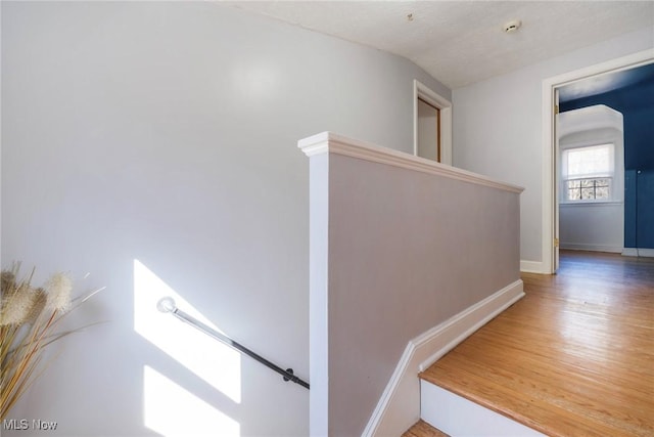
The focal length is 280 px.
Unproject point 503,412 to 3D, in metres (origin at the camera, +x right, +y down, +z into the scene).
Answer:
(0.59, 0.65, 0.94)

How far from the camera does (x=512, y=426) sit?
930 mm

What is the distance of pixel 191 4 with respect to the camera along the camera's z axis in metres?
1.67

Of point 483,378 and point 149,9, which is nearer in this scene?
point 483,378

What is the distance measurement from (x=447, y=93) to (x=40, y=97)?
376cm

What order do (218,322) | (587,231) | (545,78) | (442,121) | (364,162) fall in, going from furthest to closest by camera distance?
1. (587,231)
2. (442,121)
3. (545,78)
4. (218,322)
5. (364,162)

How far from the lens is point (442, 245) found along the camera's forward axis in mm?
1373

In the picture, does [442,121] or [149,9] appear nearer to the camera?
[149,9]

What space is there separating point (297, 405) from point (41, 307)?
168 centimetres

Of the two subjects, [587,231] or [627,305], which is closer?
[627,305]

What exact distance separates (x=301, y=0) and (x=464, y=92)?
2.50 metres

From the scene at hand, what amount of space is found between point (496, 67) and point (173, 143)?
328 centimetres

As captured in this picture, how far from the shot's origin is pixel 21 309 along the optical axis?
1.03m

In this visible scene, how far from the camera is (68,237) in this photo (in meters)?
1.34

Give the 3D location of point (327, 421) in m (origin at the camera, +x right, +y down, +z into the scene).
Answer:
(0.00, 0.64, 0.89)

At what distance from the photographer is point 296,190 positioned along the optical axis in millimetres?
2037

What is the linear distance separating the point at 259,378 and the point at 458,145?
3.37 meters

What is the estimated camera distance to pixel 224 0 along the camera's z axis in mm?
1759

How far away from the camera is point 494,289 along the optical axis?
1.84m

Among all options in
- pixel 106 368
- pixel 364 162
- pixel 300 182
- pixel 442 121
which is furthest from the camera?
pixel 442 121

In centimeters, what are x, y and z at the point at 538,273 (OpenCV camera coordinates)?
(224, 58, 298)

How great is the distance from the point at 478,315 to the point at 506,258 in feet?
2.22

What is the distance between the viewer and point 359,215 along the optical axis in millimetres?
979
